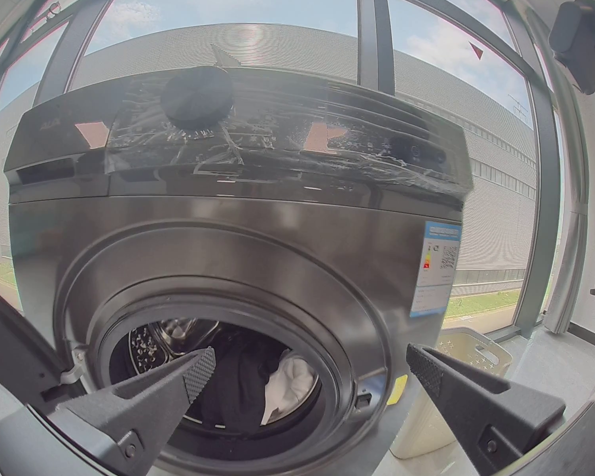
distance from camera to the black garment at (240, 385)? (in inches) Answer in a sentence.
From the viewpoint of this photo, the black garment at (240, 385) is 12.2 in away.

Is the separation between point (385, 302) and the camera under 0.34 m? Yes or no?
yes

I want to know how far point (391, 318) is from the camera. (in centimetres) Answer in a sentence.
Looking through the camera, point (391, 318) is about 22.2 cm away.

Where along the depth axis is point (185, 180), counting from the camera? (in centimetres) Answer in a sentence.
Looking through the camera, point (185, 180) is about 16.4 cm away.

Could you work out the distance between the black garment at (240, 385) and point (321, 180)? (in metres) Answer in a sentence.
The distance of the black garment at (240, 385) from point (321, 180) is about 0.359 m.

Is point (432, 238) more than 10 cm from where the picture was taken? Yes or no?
yes

